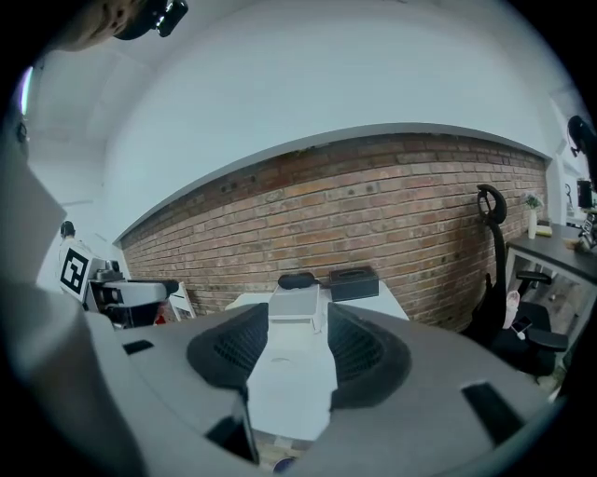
The difference in camera distance, point (334, 204) minus the box at (298, 306), is 5.4 inches.
The camera is separated from point (395, 169) by 20.8 inches.
The range from the camera to point (301, 264) is 27.3 inches.
In the real scene, point (323, 197) and the box at (298, 306) are separated by 18.1 inches, point to point.
The photo places point (323, 197) at a depth of 24.3 inches.
The real-world distance between point (301, 340) and point (395, 169) is approximately 30.8 inches.
The estimated distance from point (301, 264) to point (334, 204) is 12.9 inches.
Between point (289, 366) and point (301, 340), the one that comes first in depth is point (289, 366).
